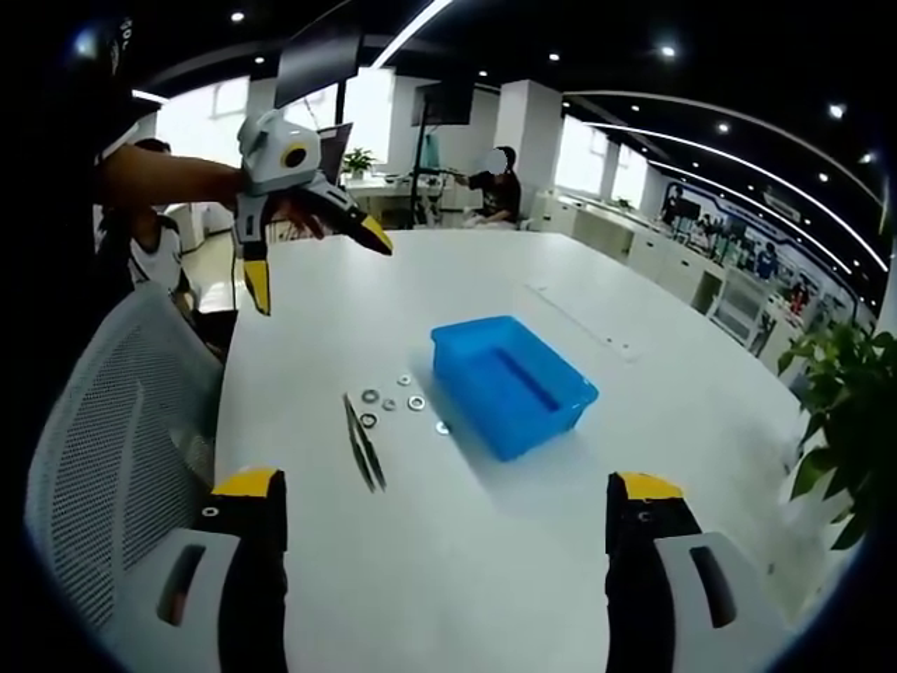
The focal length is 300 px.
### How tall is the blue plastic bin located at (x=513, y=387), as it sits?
5.5 centimetres

